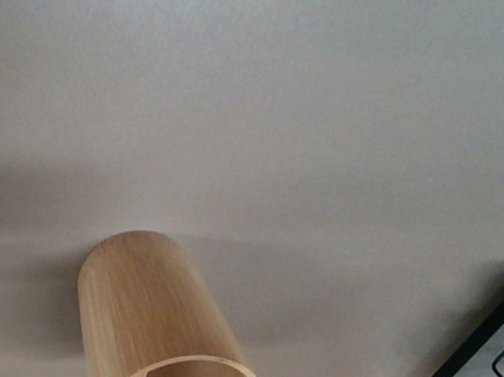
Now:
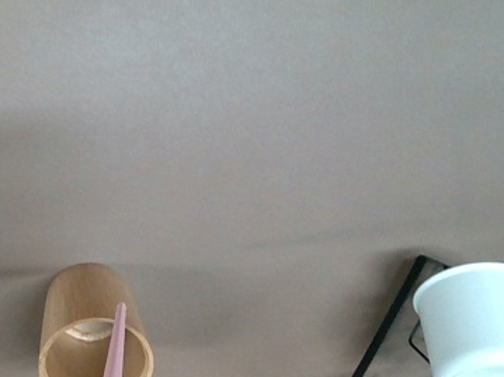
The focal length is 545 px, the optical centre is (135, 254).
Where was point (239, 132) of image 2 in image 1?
[369, 84]
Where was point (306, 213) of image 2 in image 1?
[421, 205]
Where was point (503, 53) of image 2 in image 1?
out of view
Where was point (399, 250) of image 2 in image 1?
out of view
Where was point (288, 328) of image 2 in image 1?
[358, 340]
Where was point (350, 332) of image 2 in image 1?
[426, 349]
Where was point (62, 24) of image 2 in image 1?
out of view
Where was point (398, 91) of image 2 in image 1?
out of view
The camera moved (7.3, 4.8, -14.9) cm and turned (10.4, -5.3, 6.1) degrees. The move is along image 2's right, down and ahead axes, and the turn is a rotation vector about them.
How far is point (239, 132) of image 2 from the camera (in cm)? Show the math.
Match in image 1: (369, 84)
Lens distortion: small
With the camera's turn undone = (369, 84) rotated by (-10.4, 5.3, -6.1) degrees = (405, 157)
Parallax in x = 405 - 239 = 166 px
Pixels from centre = 405 - 135 = 270 px
Depth = (focal length * move right - pixels from centre * move ahead) / parallax = (545 * 7.3 - 270 * (-14.9)) / 166 = (3978.5 - (-4023)) / 166 = 8001.5 / 166 = 48.2 cm
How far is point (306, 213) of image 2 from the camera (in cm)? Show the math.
Match in image 1: (421, 205)
Lens distortion: small
With the camera's turn undone = (421, 205) rotated by (-10.4, 5.3, -6.1) degrees = (485, 270)
Parallax in x = 485 - 306 = 179 px
Pixels from centre = 485 - 135 = 350 px
Depth = (focal length * move right - pixels from centre * move ahead) / parallax = (545 * 7.3 - 350 * (-14.9)) / 179 = (3978.5 - (-5215)) / 179 = 9193.5 / 179 = 51.4 cm
